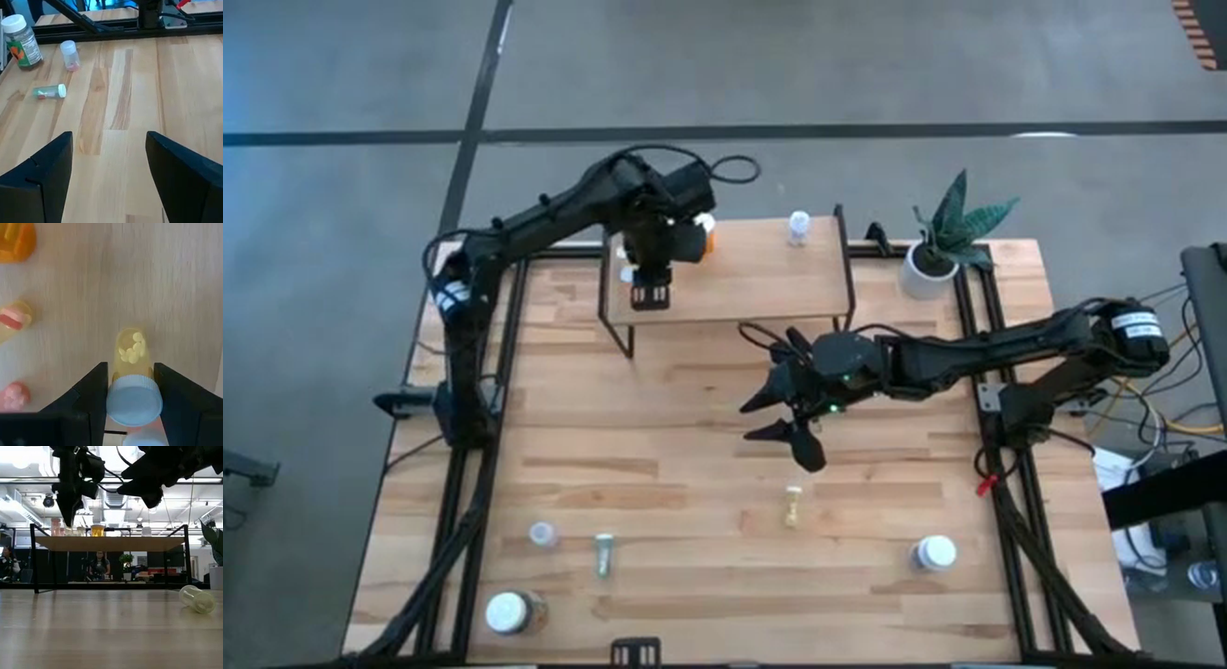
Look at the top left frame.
Side offset from my fingertips to the small vial seen at x=69, y=56? A rough figure will do. Use a full sentence. To line the gripper up with the small vial seen at x=69, y=56, it needs to move 6 centimeters to the left.
How far must the fingertips go to be at the large white-capped bottle seen at x=20, y=41? A rough figure will do. Use a full sentence. The distance separating the large white-capped bottle seen at x=20, y=41 from the fingertips is 40 centimeters.
Does the end effector have to travel left to line up with the tipped vial seen at x=50, y=91? yes
Robot self-check: advance 70 centimeters in gripper direction; still short of the small vial seen at x=69, y=56? no
